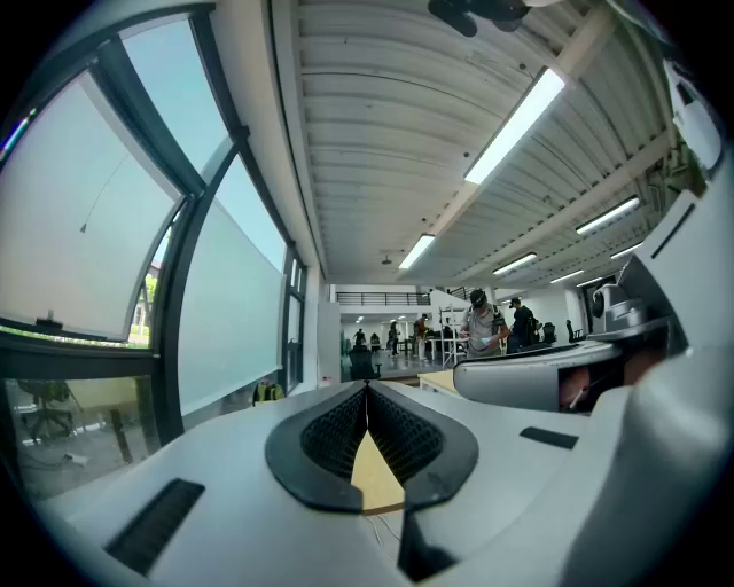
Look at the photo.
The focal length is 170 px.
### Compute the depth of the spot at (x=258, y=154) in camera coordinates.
103.9 cm

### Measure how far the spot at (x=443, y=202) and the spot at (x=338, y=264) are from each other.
259.5 cm

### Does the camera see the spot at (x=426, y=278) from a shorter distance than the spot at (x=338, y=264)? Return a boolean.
false

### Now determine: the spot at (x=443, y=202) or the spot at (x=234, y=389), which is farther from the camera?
the spot at (x=443, y=202)

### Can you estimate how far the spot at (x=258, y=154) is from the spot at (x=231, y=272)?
100.2 cm

